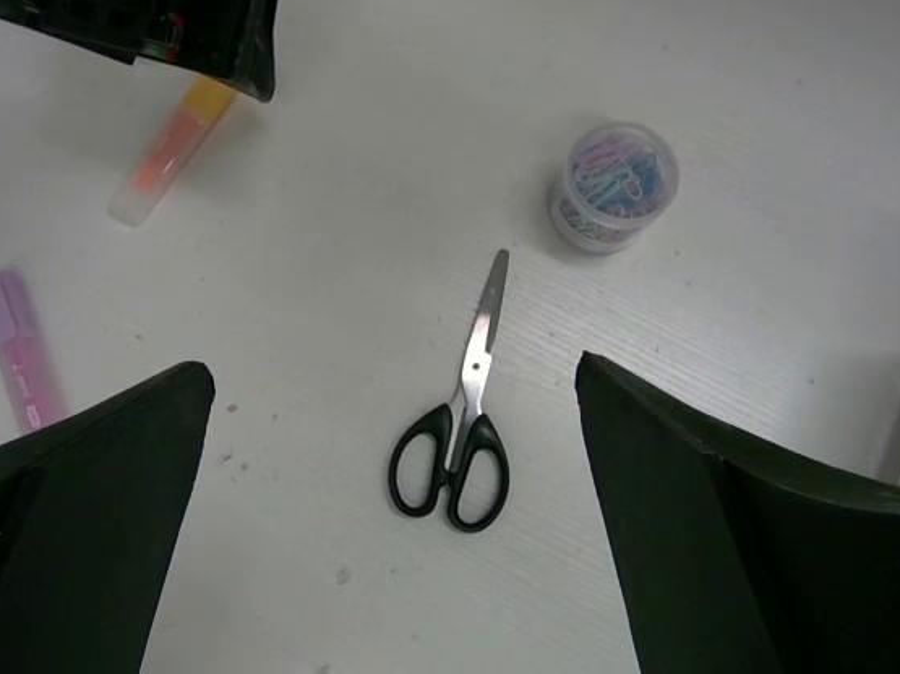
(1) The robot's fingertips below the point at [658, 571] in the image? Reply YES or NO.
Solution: NO.
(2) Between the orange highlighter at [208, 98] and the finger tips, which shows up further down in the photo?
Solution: In the photo, the finger tips appear further down.
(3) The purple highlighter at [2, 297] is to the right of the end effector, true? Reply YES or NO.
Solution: NO.
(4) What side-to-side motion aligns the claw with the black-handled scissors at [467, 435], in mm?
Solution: To line the gripper up with the black-handled scissors at [467, 435], it needs to move 34 mm right.
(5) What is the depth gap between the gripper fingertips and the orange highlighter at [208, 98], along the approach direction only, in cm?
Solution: Along where the gripper points, the separation between its tips and the orange highlighter at [208, 98] is 25.8 cm.
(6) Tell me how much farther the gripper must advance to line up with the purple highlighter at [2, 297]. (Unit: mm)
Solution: The forward offset of the purple highlighter at [2, 297] from the gripper's fingertips along the approach axis is 148 mm.
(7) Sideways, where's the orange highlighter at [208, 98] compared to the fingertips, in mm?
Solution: The left/right displacement of the orange highlighter at [208, 98] relative to the tool tip is 119 mm left.
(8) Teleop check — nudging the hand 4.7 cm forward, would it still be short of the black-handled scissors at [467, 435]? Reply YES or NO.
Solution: YES.
